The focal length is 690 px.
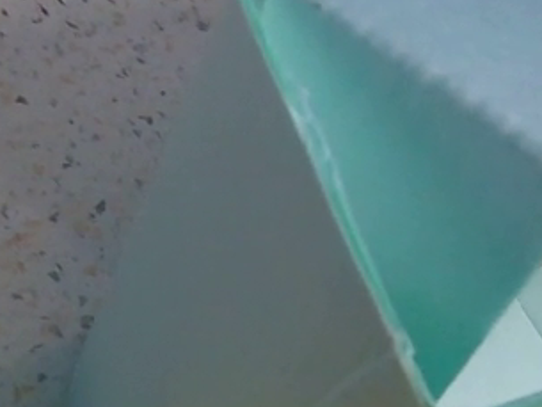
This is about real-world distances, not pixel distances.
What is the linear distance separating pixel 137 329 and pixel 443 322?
53mm

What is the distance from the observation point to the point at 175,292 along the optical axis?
0.088 m

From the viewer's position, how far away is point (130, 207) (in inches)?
6.67

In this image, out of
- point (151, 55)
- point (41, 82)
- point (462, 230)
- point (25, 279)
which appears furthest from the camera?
point (151, 55)

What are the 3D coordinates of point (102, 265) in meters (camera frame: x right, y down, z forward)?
(-0.038, 0.014, 0.157)

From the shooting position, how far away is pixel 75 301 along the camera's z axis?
15.0 centimetres

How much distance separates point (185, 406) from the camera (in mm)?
91

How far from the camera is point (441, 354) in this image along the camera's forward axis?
0.062m

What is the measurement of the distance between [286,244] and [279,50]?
18 mm

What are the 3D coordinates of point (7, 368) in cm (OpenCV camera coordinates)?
(-5.2, 3.3, 13.7)

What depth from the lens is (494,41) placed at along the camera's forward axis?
68 mm

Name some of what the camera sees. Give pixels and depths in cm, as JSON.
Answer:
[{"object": "paper box", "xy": [258, 338], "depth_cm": 7.2}]

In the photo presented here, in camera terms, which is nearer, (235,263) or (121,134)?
(235,263)

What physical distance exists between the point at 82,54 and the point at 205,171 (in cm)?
12.0

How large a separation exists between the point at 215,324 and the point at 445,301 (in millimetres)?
29

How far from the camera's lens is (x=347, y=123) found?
6.3cm

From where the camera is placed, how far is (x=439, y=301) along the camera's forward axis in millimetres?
62
